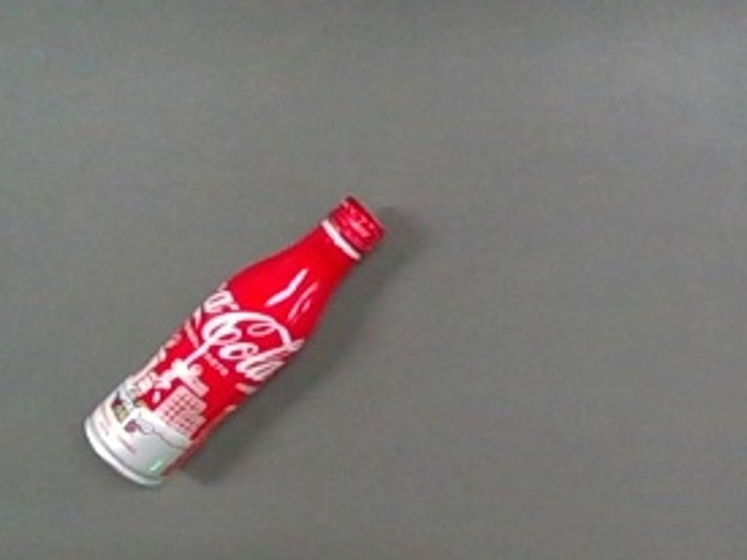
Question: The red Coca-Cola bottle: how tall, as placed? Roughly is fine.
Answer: It's 69mm tall.

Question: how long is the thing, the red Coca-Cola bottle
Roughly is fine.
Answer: close to 183mm

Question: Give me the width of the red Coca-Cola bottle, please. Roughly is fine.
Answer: I'd say 50mm.

